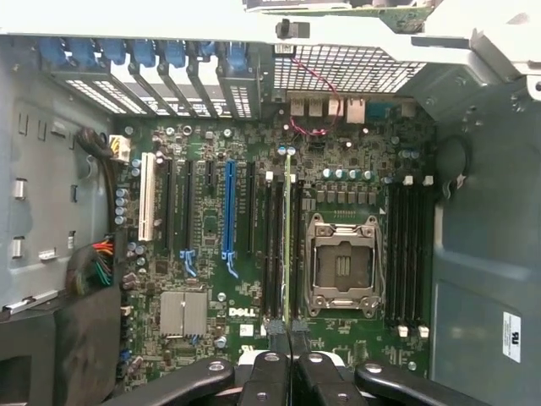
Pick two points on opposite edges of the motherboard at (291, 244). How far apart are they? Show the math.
True size ≈ 30.2 cm
Endpoints: (128, 252), (430, 239)
Size in pixels = sqrt((430 - 128)^2 + (252 - 239)^2) = 302 px
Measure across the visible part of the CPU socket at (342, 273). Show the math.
True size ≈ 8.3 cm
Endpoints: (341, 307), (345, 224)
Size in pixels = sqrt((345 - 341)^2 + (307 - 224)^2) = 83 px
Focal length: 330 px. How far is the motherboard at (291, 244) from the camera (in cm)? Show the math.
Distance = focal length * true size / size in pixels = 330 * 30.2 / 302 = 33.0 cm
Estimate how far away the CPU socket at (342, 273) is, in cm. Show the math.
Distance = focal length * true size / size in pixels = 330 * 8.3 / 83 = 33.0 cm
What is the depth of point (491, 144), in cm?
25.2
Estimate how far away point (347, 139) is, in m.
0.336
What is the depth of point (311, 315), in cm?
33.3
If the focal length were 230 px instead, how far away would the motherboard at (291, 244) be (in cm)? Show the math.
Distance = focal length * true size / size in pixels = 230 * 30.2 / 302 = 23.0 cm
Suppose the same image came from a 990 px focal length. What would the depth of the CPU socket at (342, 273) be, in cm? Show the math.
Distance = focal length * true size / size in pixels = 990 * 8.3 / 83 = 99.0 cm
